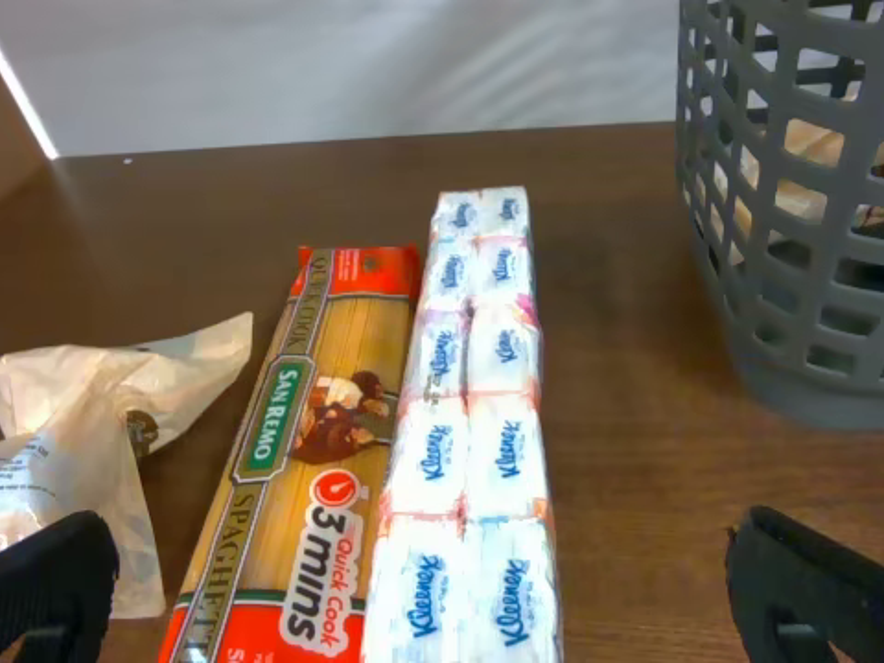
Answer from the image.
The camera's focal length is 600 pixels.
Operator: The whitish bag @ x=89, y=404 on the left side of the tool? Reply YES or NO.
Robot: YES.
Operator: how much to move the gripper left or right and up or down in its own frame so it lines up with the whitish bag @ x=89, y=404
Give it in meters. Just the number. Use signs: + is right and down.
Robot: -0.164, 0.080
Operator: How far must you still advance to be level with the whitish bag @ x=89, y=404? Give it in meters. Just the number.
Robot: 0.164
